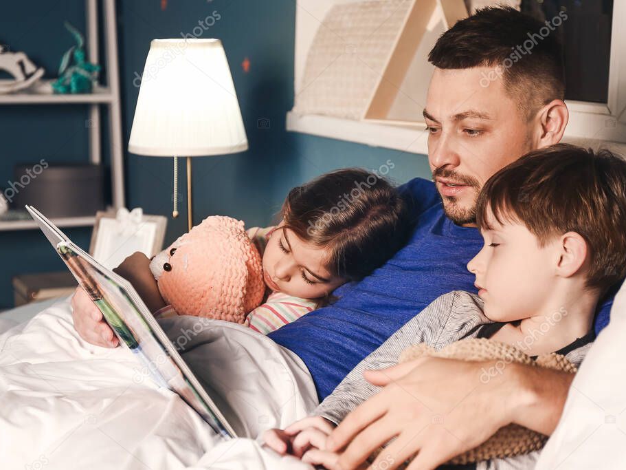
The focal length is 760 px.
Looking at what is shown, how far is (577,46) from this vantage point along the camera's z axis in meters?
1.70

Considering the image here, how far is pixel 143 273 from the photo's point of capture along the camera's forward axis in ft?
5.07

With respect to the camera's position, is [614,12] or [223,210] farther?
[223,210]

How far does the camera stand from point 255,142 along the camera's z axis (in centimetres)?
296

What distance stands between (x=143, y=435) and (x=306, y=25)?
6.36ft

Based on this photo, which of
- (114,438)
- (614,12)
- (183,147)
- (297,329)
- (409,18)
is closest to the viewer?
(114,438)

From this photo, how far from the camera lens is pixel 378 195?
4.98 ft

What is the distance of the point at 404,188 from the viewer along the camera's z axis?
5.41 feet

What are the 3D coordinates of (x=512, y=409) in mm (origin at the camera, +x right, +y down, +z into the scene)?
(218, 190, 828)

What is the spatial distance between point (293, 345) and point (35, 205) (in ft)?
5.97

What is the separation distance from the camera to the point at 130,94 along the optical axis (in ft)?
9.90

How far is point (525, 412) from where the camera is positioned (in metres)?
0.83

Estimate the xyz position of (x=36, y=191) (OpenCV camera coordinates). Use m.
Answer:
(-1.00, -0.16, 2.75)

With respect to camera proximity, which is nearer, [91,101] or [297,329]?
[297,329]

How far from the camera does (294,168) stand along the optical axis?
2.80 metres

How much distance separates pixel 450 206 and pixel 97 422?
701mm

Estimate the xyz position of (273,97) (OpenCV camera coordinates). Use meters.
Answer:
(-0.15, -0.52, 2.86)

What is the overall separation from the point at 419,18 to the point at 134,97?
4.76ft

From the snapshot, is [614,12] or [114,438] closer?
[114,438]

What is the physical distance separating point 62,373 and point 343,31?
1.54 m

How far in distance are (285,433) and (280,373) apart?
0.59 feet

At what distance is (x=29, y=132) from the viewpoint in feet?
9.97

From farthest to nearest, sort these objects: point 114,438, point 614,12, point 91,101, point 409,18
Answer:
point 91,101
point 409,18
point 614,12
point 114,438
